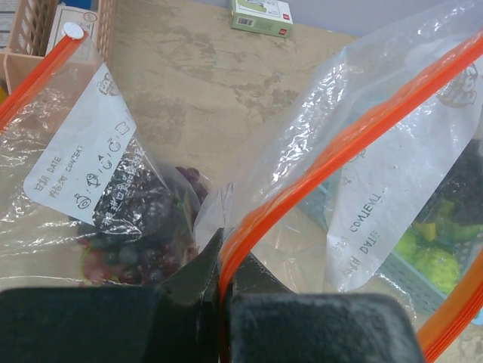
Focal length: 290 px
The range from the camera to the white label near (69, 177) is 0.227 metres.
